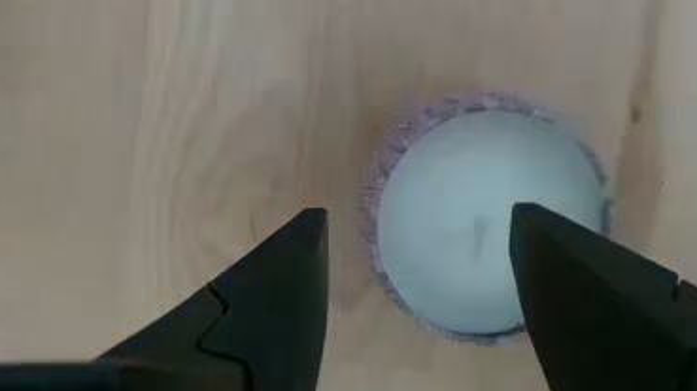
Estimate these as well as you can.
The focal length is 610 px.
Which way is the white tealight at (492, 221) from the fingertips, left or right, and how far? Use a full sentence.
The side offset from the fingertips to the white tealight at (492, 221) works out to 2.1 cm right.
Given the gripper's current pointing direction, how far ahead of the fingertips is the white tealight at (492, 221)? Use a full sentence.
The axial distance from the jaws to the white tealight at (492, 221) is 3.0 cm.
